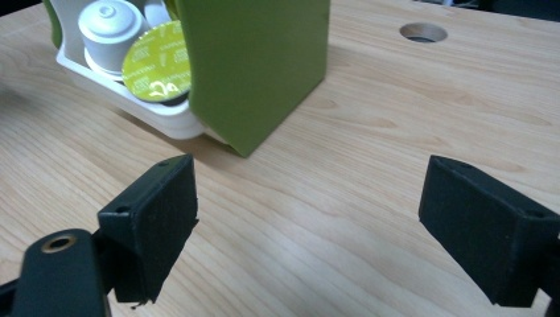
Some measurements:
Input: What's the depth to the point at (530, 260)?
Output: 0.063 m
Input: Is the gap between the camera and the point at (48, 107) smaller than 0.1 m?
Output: Nope
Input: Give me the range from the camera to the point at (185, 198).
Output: 0.084 m
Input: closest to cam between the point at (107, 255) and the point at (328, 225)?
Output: The point at (107, 255)
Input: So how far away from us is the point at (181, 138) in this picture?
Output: 0.155 m
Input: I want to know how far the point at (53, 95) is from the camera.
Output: 0.273 m
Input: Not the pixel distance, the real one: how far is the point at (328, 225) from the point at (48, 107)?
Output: 0.271 m
